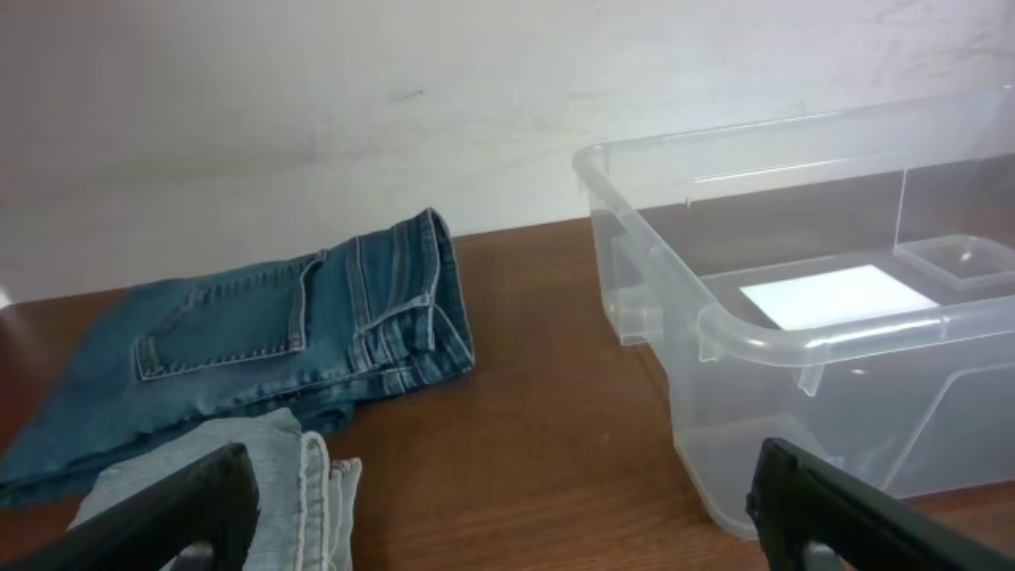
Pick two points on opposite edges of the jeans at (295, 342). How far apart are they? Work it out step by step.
Physical size ≈ 33.9 cm
Edge pixels: (41, 410), (462, 298)
Size in pixels = √((462 - 41)² + (410 - 298)²) = 436 px
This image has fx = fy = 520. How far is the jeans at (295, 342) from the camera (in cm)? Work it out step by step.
Distance from the camera = focal length × physical size / size in pixels = 520 × 33.9 / 436 = 40.4 cm
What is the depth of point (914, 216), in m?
0.466
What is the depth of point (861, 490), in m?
0.071
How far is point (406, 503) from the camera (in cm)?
30.3
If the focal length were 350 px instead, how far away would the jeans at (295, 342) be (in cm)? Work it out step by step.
Distance from the camera = focal length × physical size / size in pixels = 350 × 33.9 / 436 = 27.2 cm
